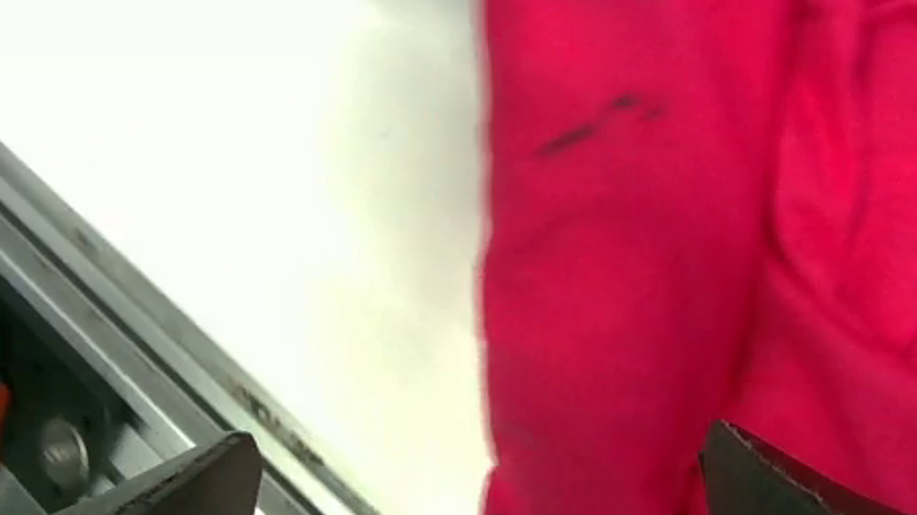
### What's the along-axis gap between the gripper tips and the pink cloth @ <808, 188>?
Something like 8.2 cm.

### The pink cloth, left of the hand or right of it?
Right, as far as I can tell.

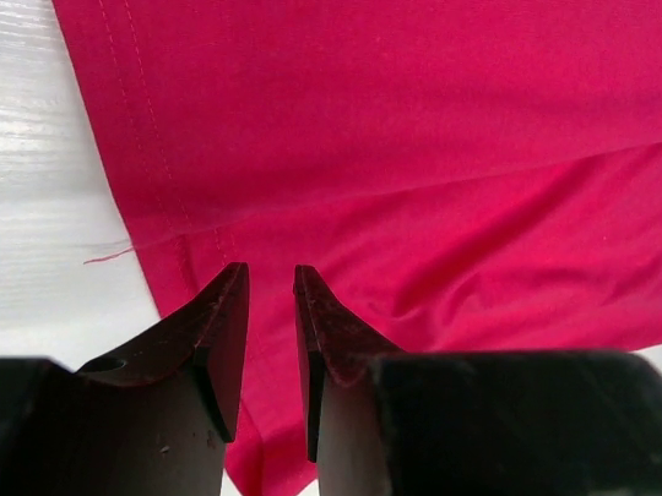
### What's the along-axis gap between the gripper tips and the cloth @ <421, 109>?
Something like 6.5 cm.

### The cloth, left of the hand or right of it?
Right, as far as I can tell.

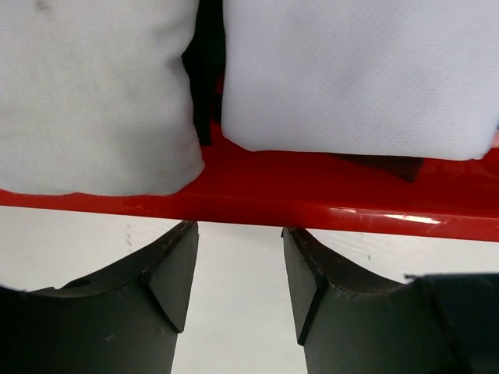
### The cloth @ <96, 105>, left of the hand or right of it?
Left, as far as I can tell.

